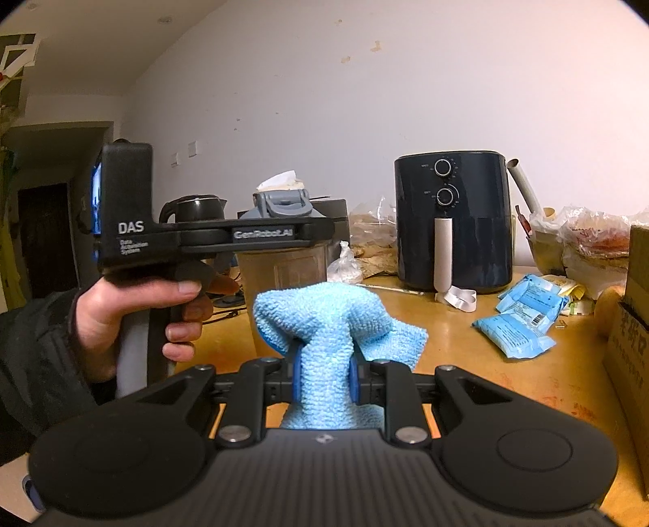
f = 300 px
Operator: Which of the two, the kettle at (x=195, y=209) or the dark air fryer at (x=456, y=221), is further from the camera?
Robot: The kettle
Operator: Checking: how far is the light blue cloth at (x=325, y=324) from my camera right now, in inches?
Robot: About 4.6 in
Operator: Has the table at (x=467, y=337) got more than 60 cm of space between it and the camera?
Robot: No
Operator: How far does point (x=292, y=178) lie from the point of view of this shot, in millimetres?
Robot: About 791 mm
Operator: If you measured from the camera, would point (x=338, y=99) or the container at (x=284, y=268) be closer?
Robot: The container at (x=284, y=268)
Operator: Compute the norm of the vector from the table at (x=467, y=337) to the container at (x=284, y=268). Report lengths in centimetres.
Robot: About 28.9 cm
